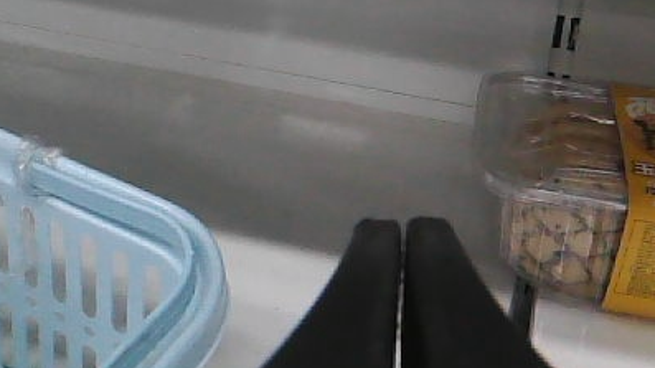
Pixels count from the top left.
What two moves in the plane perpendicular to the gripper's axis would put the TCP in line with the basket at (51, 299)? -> left 16.4 centimeters; down 16.7 centimeters
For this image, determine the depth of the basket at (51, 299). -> 39.0 centimeters
